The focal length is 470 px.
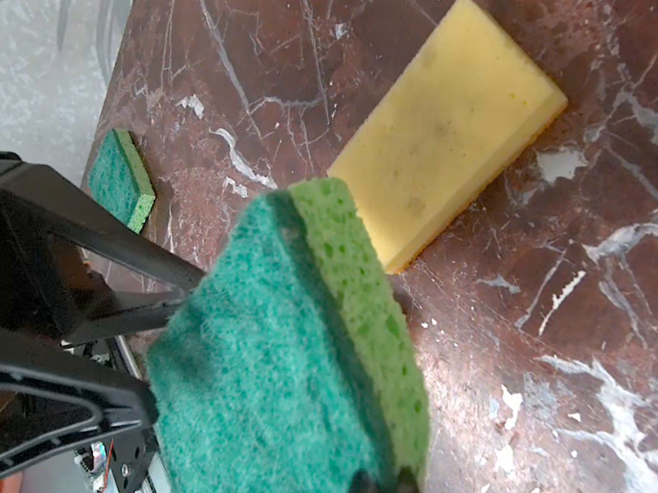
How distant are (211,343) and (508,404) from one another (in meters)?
0.143

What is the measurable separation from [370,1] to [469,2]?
0.304 feet

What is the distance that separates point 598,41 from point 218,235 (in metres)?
0.299

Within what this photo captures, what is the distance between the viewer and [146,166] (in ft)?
1.664

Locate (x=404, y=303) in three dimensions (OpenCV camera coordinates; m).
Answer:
(0.043, 0.029, 0.259)

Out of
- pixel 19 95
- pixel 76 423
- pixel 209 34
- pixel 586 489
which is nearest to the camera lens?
pixel 76 423

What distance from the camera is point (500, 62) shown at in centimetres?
19.9

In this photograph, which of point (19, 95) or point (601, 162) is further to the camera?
point (19, 95)

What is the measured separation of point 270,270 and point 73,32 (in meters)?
0.645

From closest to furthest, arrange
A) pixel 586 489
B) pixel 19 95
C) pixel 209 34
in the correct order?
pixel 586 489 → pixel 209 34 → pixel 19 95

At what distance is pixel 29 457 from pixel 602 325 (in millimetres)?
199

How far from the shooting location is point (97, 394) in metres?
0.134

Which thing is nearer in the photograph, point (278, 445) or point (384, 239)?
point (278, 445)

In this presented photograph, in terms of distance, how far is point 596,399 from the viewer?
0.183 metres

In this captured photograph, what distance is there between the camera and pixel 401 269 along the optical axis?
0.262 m

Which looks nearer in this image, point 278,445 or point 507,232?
point 278,445

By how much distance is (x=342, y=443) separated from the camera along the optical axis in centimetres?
9.8

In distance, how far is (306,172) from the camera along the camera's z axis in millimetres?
322

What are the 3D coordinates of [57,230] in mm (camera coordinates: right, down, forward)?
(-89, -6, 169)

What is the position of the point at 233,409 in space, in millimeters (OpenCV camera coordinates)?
(-23, 39, 127)

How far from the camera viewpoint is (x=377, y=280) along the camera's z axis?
0.109 meters

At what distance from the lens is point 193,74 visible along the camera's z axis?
1.469 feet

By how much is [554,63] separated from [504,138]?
0.145ft
